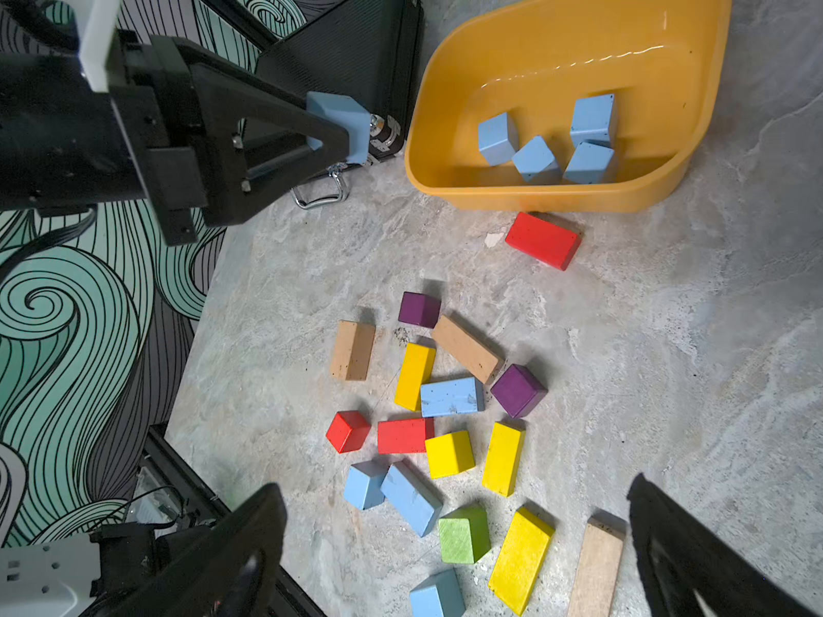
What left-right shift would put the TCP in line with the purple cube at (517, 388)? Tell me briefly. Something like 5.3cm to the right.
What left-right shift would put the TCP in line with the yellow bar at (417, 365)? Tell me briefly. Something like 3.3cm to the left.
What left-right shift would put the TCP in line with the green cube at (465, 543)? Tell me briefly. Something like 1.2cm to the right.
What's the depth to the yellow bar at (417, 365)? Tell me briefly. I'd estimate 34.6cm.
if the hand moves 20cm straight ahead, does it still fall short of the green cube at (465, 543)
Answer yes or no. no
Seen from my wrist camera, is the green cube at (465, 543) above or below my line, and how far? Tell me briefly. 19.1cm down in the tool frame.
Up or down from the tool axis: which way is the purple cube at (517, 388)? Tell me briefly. You'd move down.
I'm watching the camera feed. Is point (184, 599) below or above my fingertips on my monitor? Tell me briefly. In the picture, point (184, 599) is below the fingertips.
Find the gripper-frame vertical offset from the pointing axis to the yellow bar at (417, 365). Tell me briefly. Move the gripper 11.7cm down.
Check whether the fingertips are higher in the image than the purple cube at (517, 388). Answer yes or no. No.
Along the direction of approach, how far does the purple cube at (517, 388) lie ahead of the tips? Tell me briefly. Looks like 15.6cm.
